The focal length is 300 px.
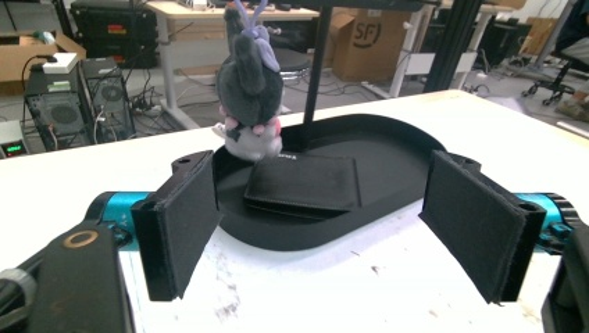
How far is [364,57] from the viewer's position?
251.3 centimetres

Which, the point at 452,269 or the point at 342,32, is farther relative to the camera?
the point at 342,32

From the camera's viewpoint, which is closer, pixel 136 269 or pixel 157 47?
pixel 136 269

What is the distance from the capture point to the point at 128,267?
0.737ft

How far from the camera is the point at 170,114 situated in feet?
5.617

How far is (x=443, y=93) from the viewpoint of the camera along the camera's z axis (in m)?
0.710

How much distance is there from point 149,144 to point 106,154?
4.7cm

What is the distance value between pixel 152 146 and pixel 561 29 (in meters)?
3.490

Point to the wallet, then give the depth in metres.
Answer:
(306, 183), 0.304 metres

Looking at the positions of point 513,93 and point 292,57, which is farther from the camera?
point 513,93

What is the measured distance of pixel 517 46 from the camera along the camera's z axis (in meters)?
3.586

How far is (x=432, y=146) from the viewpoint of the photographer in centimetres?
38.8

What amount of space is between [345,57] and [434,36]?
3.323ft

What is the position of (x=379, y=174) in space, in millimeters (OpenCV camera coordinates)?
(102, 9, 362)

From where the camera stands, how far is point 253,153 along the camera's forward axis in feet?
0.954

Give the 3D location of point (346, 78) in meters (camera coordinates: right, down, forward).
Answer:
(0.445, -0.758, 2.586)

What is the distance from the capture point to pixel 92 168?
1.047 feet

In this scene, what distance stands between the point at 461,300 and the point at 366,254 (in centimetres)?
7.8
